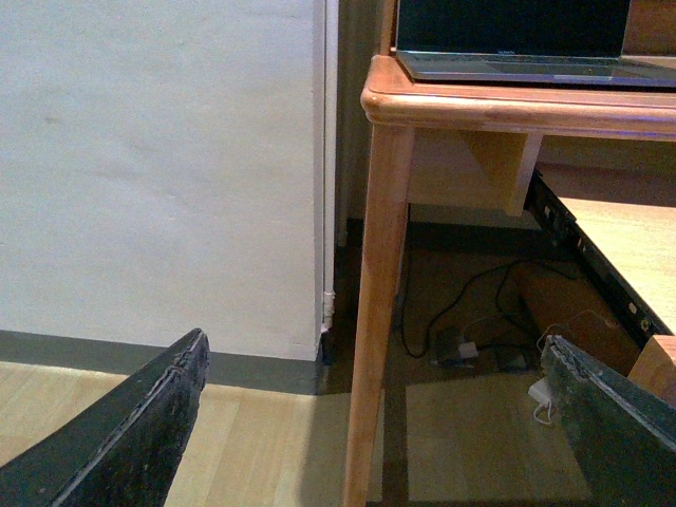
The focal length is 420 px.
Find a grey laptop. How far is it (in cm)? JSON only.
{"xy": [518, 41], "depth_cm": 54.7}
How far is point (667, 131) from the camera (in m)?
0.336
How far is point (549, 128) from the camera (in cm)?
33.6
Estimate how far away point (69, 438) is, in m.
0.065
